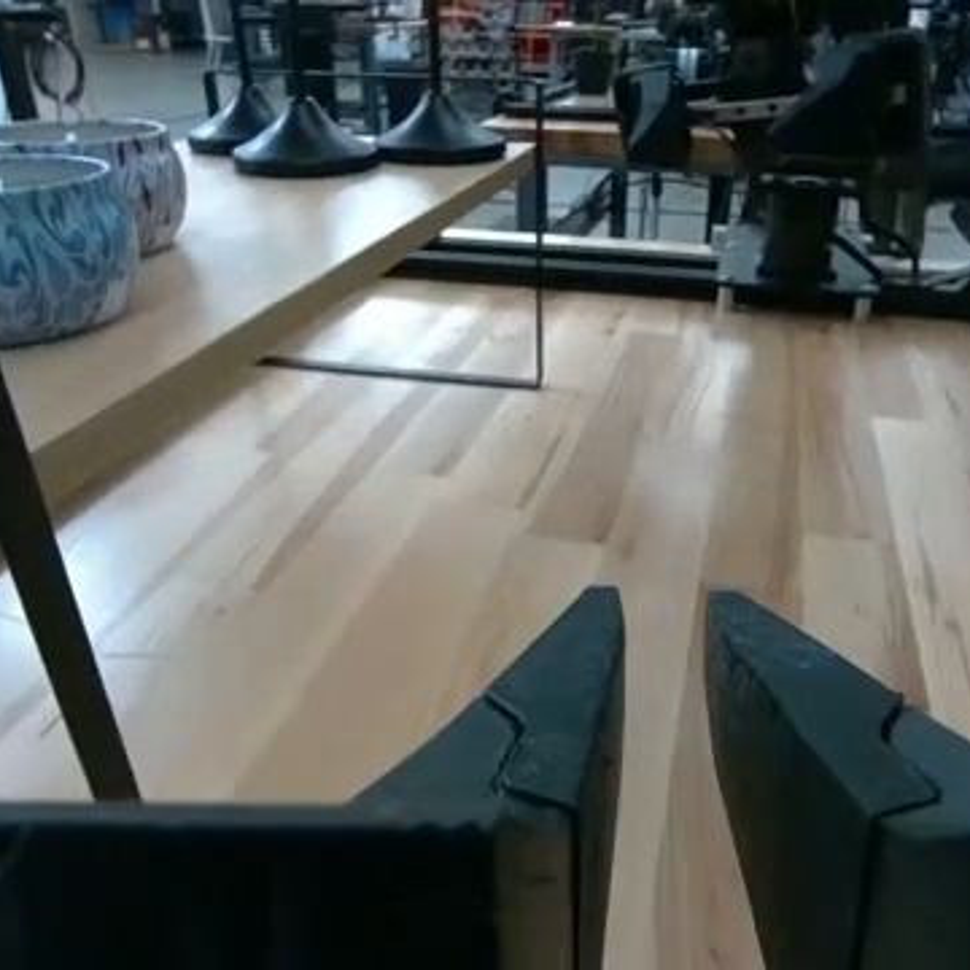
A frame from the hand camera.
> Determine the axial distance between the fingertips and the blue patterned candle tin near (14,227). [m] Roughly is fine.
0.10
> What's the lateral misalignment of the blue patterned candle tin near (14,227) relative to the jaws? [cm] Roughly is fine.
left by 13
